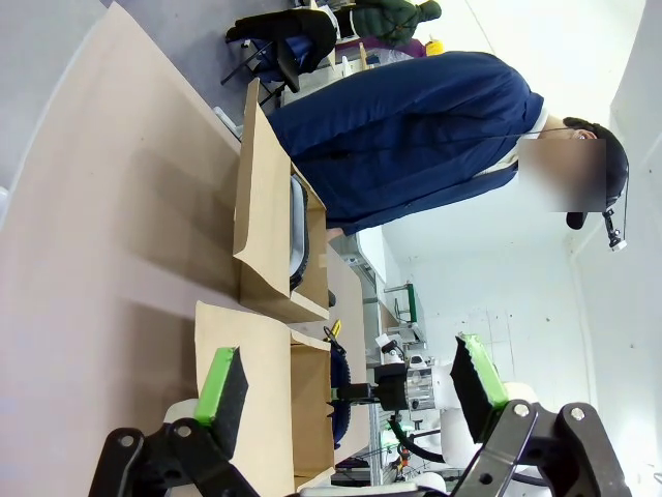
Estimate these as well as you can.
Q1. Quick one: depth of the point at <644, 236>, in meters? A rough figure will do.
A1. 2.10 meters

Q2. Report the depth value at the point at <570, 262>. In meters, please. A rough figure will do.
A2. 3.52 meters

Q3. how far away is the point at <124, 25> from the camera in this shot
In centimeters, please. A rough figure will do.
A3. 36 centimeters

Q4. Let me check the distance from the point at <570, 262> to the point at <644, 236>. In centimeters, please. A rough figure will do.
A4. 146 centimeters

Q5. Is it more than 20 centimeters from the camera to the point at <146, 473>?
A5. no

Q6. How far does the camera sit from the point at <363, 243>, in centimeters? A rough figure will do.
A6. 183 centimeters

